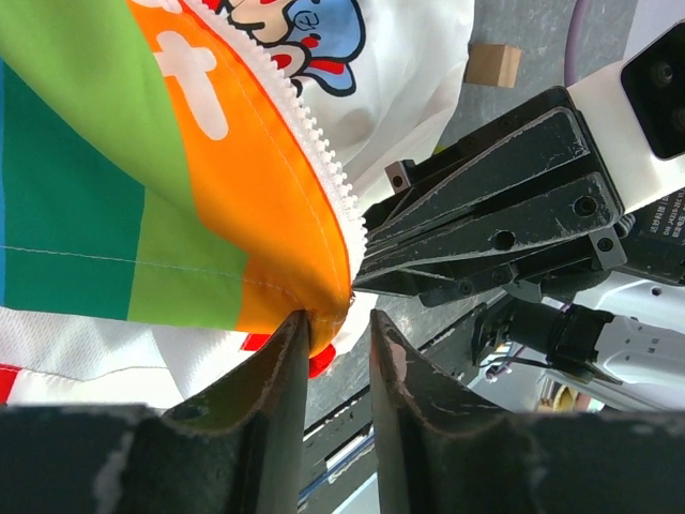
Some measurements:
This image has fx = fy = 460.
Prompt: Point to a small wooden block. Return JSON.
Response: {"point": [492, 63]}

